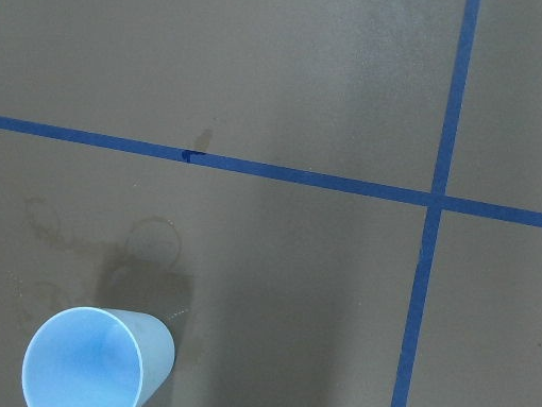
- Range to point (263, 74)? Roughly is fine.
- 0.38 m
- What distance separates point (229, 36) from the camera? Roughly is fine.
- 0.39 m
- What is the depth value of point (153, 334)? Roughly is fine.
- 0.33 m
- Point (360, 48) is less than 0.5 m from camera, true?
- Yep
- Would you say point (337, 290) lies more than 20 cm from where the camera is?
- Yep
